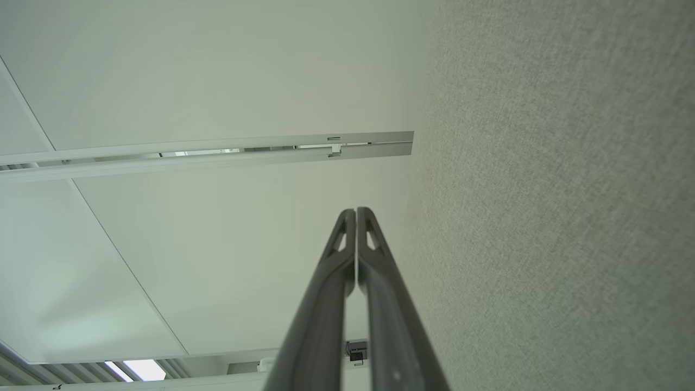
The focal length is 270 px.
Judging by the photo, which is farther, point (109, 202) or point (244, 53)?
point (109, 202)

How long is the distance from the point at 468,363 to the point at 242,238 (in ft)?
2.703

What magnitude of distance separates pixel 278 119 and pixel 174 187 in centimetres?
39.6

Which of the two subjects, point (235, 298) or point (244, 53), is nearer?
point (244, 53)

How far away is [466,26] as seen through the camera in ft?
0.772

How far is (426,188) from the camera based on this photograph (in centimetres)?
34.5

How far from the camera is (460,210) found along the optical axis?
0.253 meters

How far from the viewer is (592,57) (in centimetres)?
12.2

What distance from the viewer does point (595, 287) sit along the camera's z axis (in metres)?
0.128

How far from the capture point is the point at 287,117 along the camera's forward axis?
70.7 centimetres

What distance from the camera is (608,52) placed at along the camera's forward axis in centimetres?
11.4

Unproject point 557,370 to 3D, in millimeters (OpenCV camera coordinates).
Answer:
(122, 103, 152)

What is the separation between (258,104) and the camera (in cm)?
68.4

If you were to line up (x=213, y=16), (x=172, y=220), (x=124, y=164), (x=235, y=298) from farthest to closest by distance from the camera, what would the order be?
(x=235, y=298)
(x=172, y=220)
(x=124, y=164)
(x=213, y=16)

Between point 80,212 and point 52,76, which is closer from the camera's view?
point 52,76

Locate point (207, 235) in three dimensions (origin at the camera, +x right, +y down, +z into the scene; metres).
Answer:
(-0.481, 0.140, 0.907)

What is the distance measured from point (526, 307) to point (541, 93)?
5.29 inches

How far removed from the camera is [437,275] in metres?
0.315

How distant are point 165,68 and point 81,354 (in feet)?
5.060

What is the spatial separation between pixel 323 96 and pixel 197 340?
1.260 m

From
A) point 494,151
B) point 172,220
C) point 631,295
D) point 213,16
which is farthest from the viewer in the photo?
point 172,220

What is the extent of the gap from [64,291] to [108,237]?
1.380ft

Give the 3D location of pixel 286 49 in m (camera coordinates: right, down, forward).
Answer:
(-0.146, -0.340, 0.621)
